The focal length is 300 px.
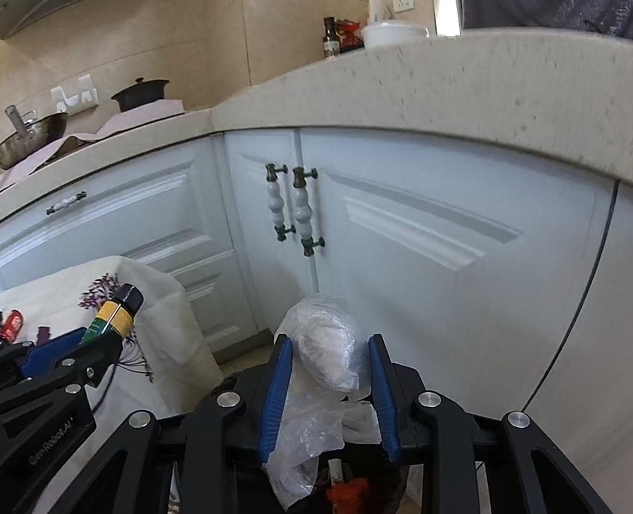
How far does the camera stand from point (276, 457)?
11.0 cm

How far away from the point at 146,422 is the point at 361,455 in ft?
1.240

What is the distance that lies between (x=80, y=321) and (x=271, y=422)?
282 millimetres

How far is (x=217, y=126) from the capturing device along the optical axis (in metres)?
0.605

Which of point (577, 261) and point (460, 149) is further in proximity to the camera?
point (460, 149)

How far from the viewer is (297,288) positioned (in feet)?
1.800

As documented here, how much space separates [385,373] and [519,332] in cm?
15.0

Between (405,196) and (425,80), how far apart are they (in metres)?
0.109

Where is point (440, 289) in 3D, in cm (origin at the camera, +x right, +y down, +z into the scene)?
(10.5, 2.7, 23.6)

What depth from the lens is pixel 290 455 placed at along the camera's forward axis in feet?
0.356

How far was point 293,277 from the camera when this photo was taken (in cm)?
54.5

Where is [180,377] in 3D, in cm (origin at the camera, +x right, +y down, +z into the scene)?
(-23.9, 20.5, 45.0)

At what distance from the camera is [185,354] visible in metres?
0.468

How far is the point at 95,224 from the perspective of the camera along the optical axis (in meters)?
0.574

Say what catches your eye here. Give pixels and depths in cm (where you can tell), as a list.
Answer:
- crumpled clear plastic bag (327,345)
- bottle (119,313): 14.9 cm

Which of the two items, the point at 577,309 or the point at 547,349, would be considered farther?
the point at 547,349

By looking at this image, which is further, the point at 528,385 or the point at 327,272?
the point at 327,272

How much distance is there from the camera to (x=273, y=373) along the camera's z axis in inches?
3.54
